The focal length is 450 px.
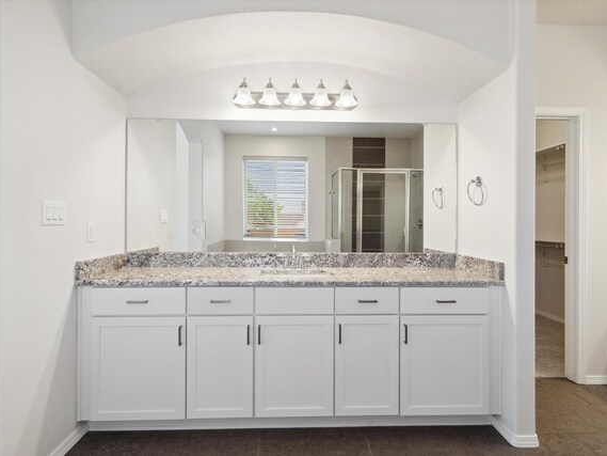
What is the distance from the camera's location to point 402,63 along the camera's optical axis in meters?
2.75

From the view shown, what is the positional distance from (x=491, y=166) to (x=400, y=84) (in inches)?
33.9

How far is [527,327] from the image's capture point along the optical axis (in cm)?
236

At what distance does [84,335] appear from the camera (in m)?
2.38

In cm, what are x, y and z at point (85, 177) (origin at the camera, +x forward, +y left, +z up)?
(244, 119, 27)

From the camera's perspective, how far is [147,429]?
248cm

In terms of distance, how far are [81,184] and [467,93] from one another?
2379 mm

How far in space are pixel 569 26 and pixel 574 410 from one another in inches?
103

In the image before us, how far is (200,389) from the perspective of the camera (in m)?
2.40

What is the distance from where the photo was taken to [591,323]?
324 centimetres

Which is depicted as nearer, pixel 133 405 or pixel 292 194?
pixel 133 405

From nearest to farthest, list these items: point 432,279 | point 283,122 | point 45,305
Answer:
1. point 45,305
2. point 432,279
3. point 283,122

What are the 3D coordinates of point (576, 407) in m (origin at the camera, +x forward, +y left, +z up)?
(2.84, -1.73, -1.14)

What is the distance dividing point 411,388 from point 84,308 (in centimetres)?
182

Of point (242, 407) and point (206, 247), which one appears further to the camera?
point (206, 247)

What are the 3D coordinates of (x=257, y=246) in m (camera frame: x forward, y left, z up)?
(3.07, 0.32, -0.12)

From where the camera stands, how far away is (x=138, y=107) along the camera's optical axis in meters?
2.97

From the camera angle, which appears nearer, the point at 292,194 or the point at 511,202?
the point at 511,202

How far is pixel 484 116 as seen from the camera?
2681 millimetres

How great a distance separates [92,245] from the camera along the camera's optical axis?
2.54 meters

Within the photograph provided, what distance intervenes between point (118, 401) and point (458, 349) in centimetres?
186

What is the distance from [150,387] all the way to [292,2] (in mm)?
2128

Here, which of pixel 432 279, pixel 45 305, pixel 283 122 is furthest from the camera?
pixel 283 122
